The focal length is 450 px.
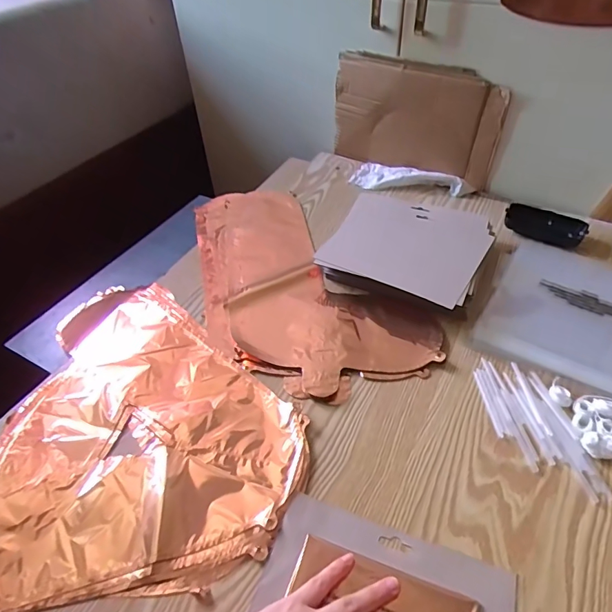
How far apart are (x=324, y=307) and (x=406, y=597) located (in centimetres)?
32.8

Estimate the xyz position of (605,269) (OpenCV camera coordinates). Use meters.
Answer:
(0.420, -0.052, 0.626)

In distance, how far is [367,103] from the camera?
0.774 m

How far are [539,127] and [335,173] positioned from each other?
334 millimetres

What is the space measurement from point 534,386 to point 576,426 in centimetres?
5.5

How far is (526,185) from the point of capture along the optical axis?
0.714 metres

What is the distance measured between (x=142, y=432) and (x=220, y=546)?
0.482ft

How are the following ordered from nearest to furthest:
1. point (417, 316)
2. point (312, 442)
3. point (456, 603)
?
point (456, 603) < point (312, 442) < point (417, 316)

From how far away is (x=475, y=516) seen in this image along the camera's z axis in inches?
15.62

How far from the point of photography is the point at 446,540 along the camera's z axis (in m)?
0.385

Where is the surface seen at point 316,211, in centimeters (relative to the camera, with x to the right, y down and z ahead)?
(1.8, -15.8, 74.6)

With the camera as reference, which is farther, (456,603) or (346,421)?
(346,421)

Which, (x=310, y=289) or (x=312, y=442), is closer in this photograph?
(x=312, y=442)

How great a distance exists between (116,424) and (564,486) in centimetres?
44.6

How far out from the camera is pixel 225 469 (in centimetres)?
43.1

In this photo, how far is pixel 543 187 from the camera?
70.3 centimetres

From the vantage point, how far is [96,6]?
1.004 metres

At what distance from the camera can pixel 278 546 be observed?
38.3cm

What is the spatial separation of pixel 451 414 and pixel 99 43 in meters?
1.157

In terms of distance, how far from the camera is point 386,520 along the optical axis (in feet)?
1.305

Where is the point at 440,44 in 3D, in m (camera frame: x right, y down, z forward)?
(0.200, -0.390, 0.665)

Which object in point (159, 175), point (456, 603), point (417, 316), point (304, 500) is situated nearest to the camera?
point (456, 603)

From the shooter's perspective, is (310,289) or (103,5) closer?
(310,289)
